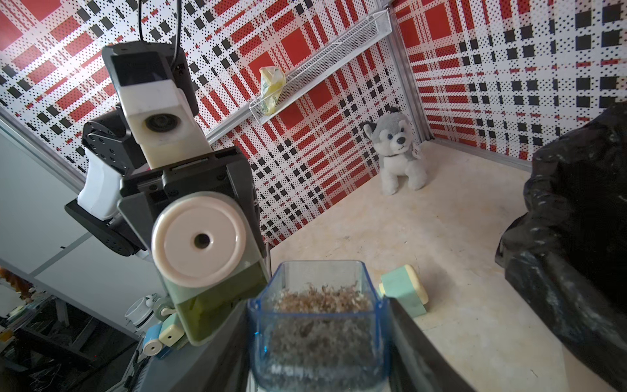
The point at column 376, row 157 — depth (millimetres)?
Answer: 865 millimetres
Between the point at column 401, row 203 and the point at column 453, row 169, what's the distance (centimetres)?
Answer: 17.3 centimetres
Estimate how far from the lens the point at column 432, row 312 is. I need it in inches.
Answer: 15.9 inches
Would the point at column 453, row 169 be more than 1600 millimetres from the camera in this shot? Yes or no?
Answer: no
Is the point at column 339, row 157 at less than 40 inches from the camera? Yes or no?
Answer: yes
